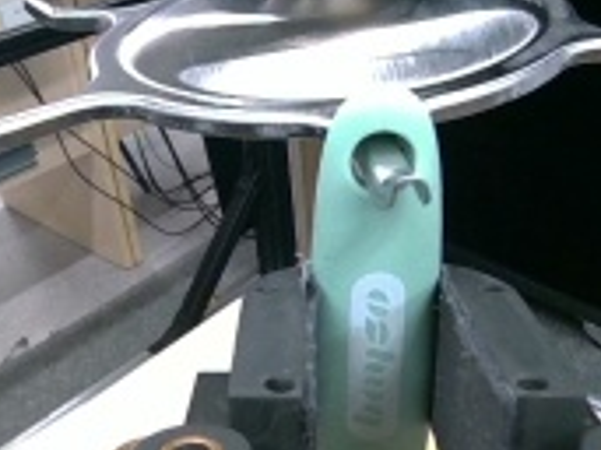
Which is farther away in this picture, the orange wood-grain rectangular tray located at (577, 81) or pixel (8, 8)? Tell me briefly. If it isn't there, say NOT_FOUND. NOT_FOUND
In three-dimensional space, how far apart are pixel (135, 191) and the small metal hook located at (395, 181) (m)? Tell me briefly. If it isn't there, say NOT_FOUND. As the crow flies, pixel (135, 191) to the small metal hook located at (395, 181) is 2.25 m.
